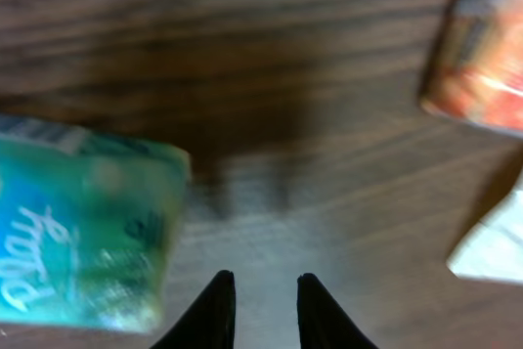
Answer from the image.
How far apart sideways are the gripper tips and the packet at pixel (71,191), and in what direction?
1.8 inches left
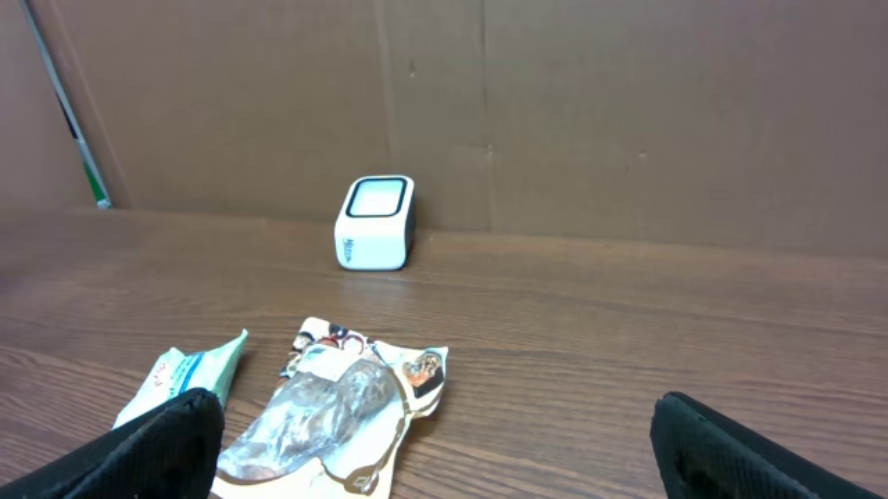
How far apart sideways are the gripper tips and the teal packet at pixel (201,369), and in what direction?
7.7 inches left
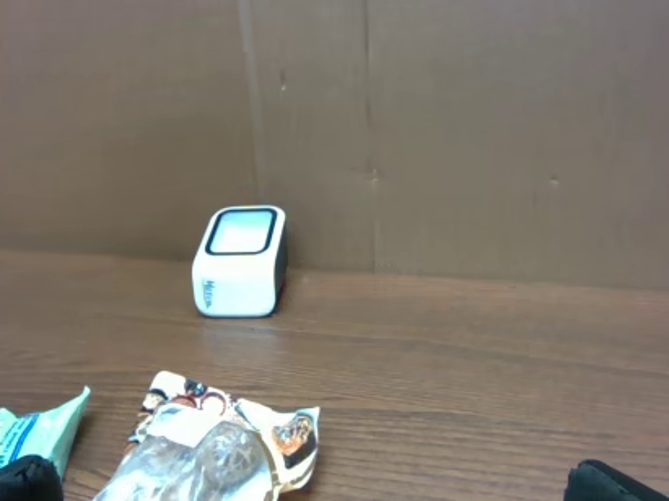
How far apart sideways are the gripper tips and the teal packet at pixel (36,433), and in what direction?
7.7 inches left
